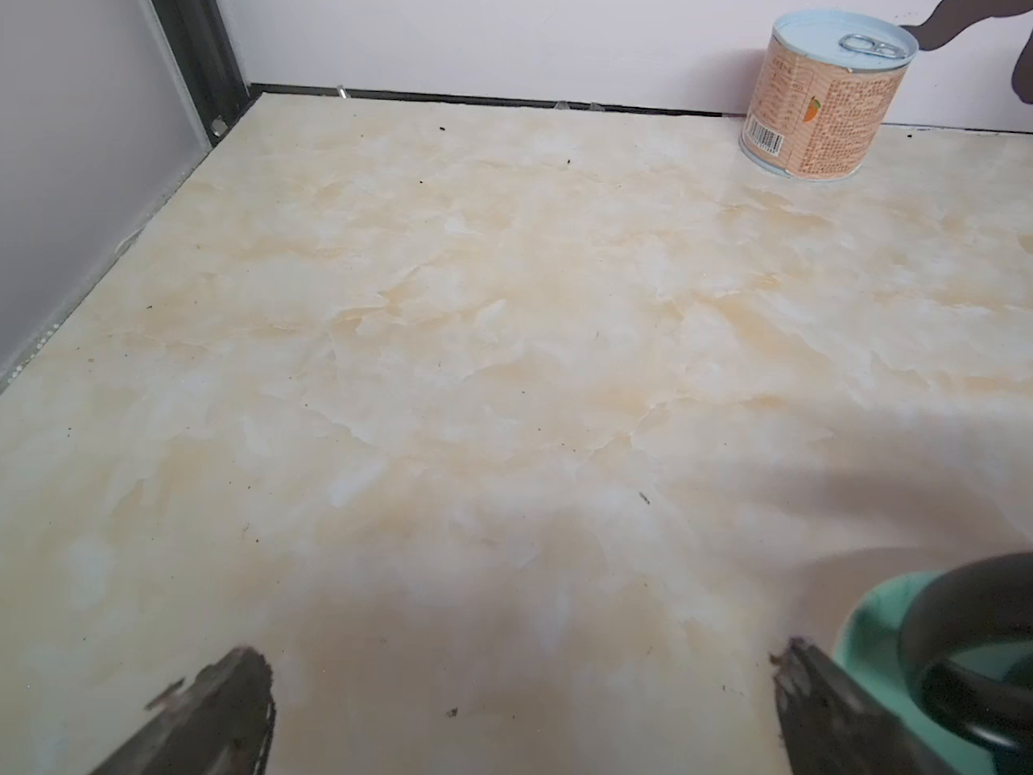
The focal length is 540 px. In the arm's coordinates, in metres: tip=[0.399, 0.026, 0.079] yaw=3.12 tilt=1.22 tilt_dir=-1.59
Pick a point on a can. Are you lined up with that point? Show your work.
Can: pixel (836, 58)
Going straight down, the gripper lands at: (511, 764)
Gap right in the image ≈ 0.171 m
Gap up in the image ≈ 0.279 m
Image right, in the arm's axes = (cos(yaw), sin(yaw)) = (cos(3.12), sin(3.12)) = (-1.000, 0.022)
Image up, in the arm's axes = (-sin(yaw), cos(yaw)) = (-0.022, -1.000)
Move = gap right · image right + gap up · image up = 0.171 · (-1.000, 0.022) + 0.279 · (-0.022, -1.000) = (-0.177, -0.275) m
New position = tip + move = (0.399, 0.026) + (-0.177, -0.275) = (0.222, -0.249) m
Distance to move = √((-0.177)² + (-0.275)²) = 0.327 m
Lined up (within 0.02 m)? 0.327 ≥ 0.02, so no
